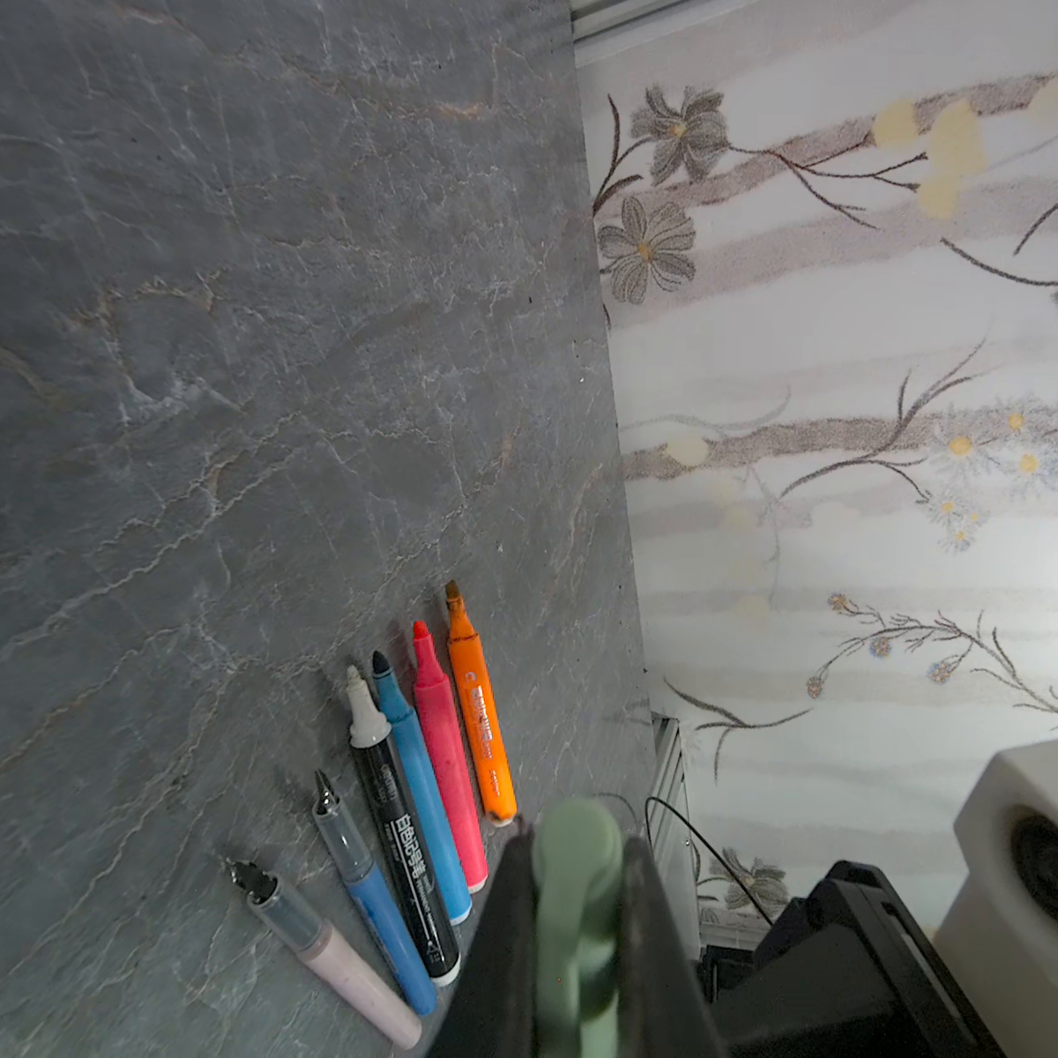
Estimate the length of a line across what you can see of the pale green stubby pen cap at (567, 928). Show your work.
Physical size ≈ 1.0 cm
Edges: (535, 928), (617, 928)
Apparent size = 617 - 535 = 82 px
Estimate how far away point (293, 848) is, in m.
0.191
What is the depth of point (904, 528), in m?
0.609
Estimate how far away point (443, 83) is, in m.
0.308
